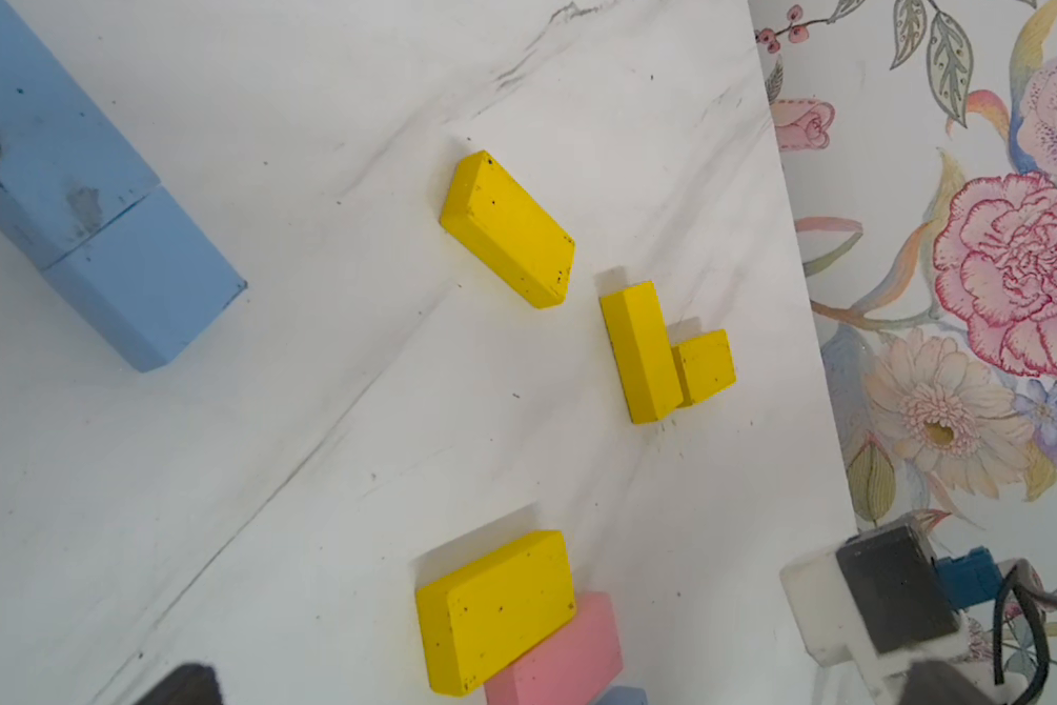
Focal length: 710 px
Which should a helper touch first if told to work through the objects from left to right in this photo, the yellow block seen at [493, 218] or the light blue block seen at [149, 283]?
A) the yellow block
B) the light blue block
B) the light blue block

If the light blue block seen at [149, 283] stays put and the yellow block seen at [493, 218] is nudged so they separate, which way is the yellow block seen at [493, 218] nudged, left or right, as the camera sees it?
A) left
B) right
B) right

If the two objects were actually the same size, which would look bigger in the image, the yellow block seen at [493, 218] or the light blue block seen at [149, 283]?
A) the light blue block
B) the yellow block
A) the light blue block

